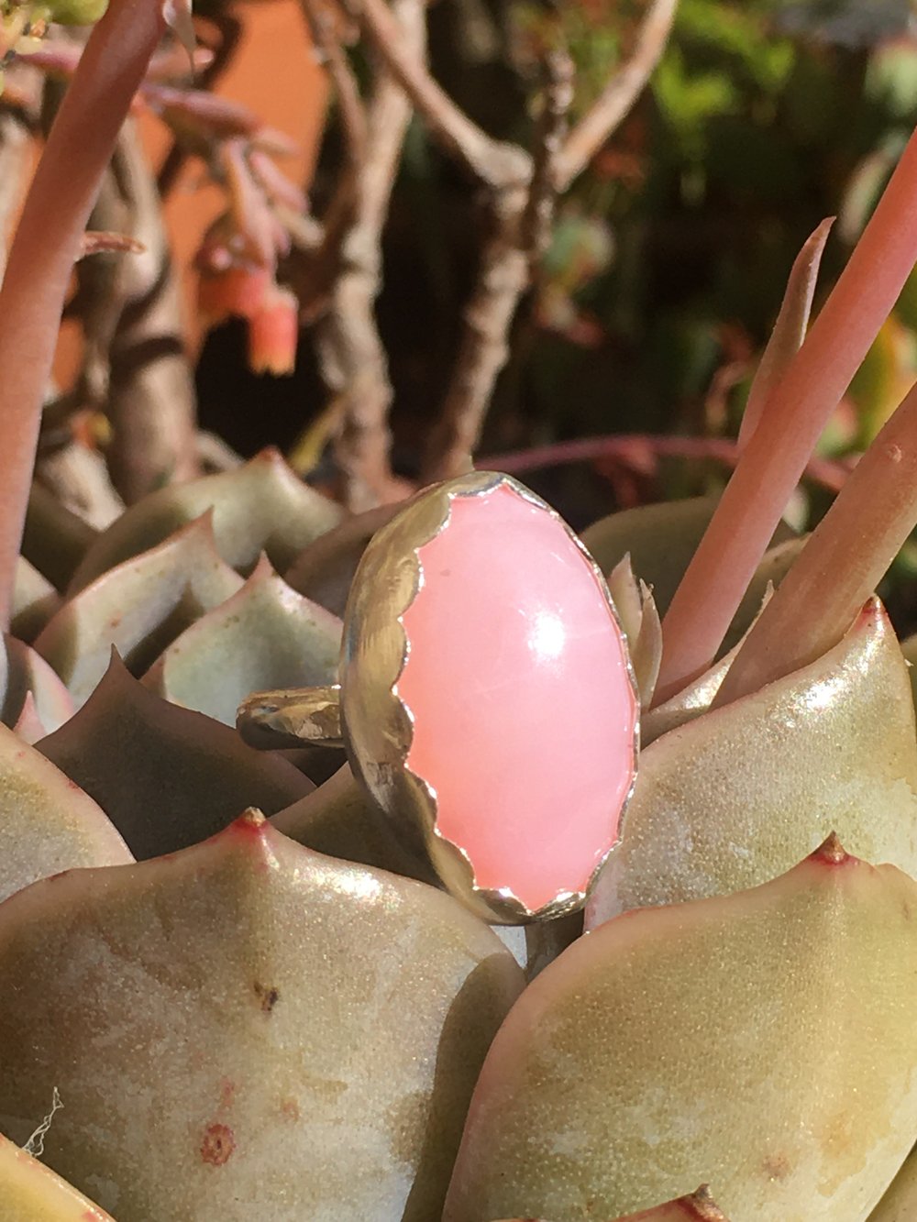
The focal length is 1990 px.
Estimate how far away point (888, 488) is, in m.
0.118
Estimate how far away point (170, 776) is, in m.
0.122
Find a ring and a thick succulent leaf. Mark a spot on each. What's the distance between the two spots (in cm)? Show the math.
Ring: at (480, 696), depth ≈ 10.9 cm
Thick succulent leaf: at (165, 766), depth ≈ 12.2 cm
Difference in the image plane ≈ 2.0 cm
Depth difference = 12.2 - 10.9 = 1.3 cm
Total distance = √(difference in the image plane² + depth difference²) = √(2.0² + 1.3²) = 2.4 cm
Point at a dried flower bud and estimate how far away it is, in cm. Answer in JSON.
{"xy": [274, 333], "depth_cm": 18.3}
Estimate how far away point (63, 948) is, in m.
0.108
